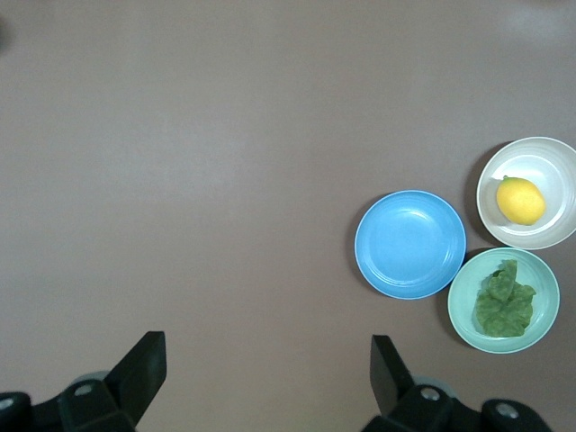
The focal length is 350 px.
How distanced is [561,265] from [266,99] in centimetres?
62.2

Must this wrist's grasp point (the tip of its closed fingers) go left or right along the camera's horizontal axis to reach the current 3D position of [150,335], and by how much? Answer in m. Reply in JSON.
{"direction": "left", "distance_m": 0.050}

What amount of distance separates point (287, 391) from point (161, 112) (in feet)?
1.916

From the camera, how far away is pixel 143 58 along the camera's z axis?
2.079 ft

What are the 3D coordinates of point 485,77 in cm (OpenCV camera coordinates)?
(34.6, -25.3, 61.5)

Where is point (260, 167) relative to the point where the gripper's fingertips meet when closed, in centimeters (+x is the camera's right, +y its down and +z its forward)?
(-4.5, -15.8, 48.0)

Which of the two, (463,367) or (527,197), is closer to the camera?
(527,197)

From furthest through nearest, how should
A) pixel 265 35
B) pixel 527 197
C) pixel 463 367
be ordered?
pixel 463 367 > pixel 265 35 > pixel 527 197

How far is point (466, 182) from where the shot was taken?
63.2 centimetres

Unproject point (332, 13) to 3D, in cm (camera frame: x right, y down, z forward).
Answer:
(7.4, -36.5, 61.4)

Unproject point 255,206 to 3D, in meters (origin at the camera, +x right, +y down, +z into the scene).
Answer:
(-0.066, -0.025, 0.652)

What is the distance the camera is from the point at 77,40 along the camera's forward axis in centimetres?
63.5

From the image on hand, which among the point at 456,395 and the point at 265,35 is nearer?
the point at 265,35

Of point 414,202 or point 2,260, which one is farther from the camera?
point 2,260

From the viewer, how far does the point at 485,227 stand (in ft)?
2.095

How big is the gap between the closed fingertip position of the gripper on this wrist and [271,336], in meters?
0.535

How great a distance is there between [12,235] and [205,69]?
49.5 cm

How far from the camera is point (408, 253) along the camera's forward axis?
641 millimetres

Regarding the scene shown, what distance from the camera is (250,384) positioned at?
0.684 metres

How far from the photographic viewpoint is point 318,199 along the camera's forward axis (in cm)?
64.6

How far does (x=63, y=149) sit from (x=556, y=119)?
90.6 cm

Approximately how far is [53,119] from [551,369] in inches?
41.48

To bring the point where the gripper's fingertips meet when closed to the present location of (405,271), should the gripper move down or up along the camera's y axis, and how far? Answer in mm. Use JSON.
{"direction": "down", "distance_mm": 33}

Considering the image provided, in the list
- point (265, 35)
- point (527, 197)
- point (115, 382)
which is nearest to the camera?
point (115, 382)

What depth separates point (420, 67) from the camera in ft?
2.025

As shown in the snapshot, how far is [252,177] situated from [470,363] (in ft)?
1.786

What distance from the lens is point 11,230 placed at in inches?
26.54
